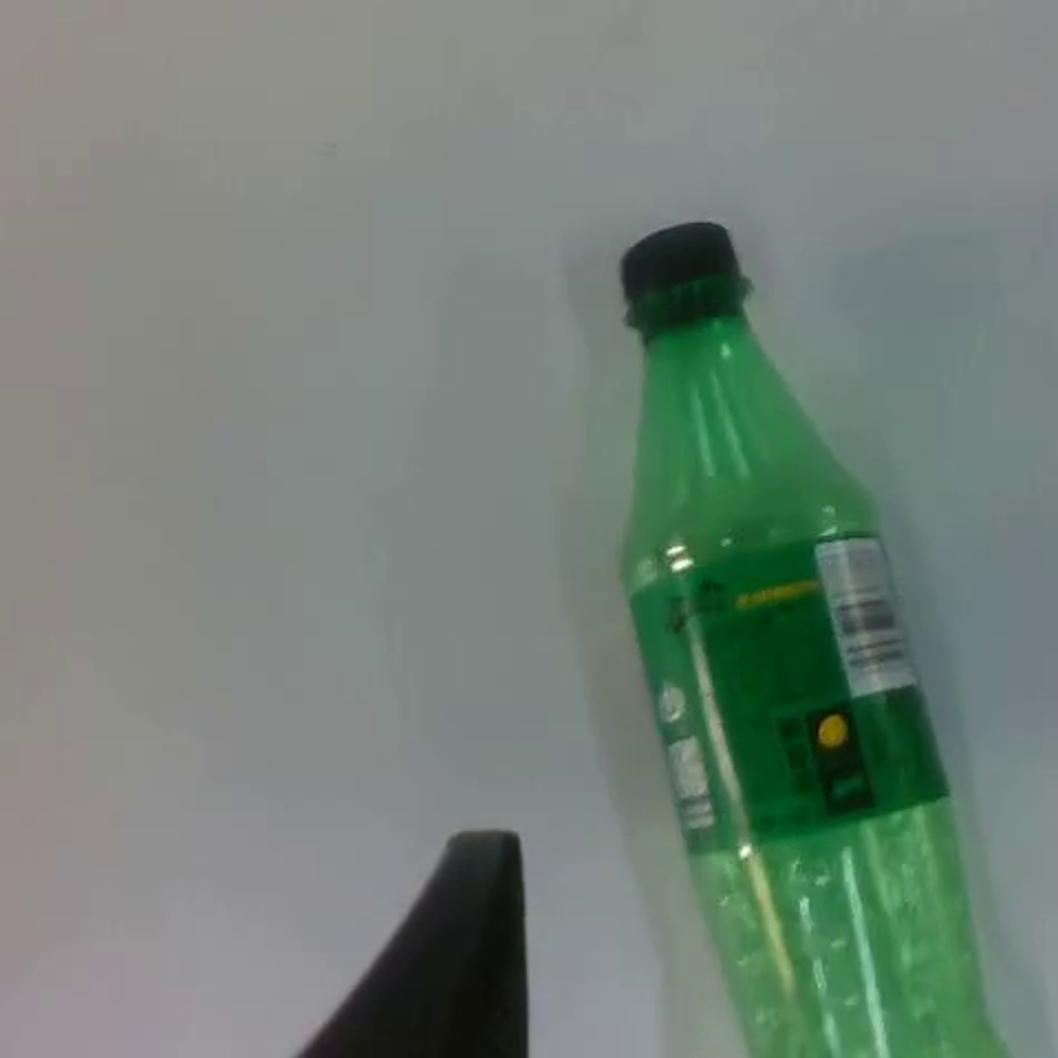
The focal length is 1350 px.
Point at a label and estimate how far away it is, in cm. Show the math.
Location: (792, 710)
Endpoints: (755, 554), (819, 829)
Apparent span = sqrt((819 - 755)^2 + (829 - 554)^2) = 282 px
Physical span ≈ 5.8 cm
Distance from the camera = focal length * physical span / apparent span = 1350 * 5.8 / 282 = 27.8 cm
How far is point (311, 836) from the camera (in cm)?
33.1
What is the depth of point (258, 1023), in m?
0.323
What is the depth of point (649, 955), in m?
0.326
